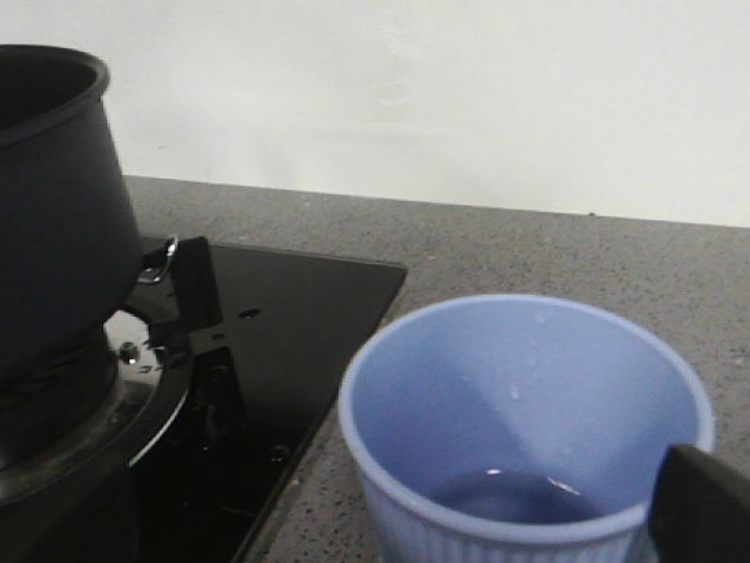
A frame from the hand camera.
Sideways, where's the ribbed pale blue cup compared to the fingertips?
Right 1.7 inches
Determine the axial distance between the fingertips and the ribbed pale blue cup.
Roughly 2.9 inches
